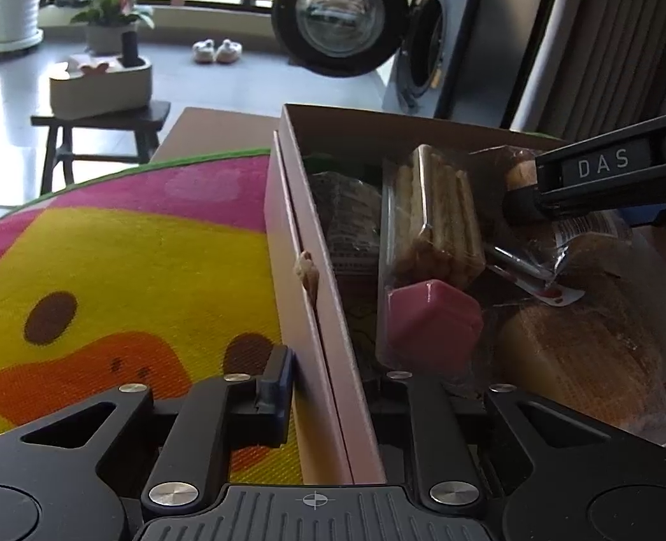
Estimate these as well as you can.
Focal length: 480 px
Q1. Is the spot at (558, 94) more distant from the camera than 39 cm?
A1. yes

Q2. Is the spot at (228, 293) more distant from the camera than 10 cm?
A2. yes

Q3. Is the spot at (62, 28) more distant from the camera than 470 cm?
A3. no

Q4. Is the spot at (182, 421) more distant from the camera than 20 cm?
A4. no

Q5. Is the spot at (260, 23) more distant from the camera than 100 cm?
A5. yes

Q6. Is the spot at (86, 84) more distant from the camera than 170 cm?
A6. no

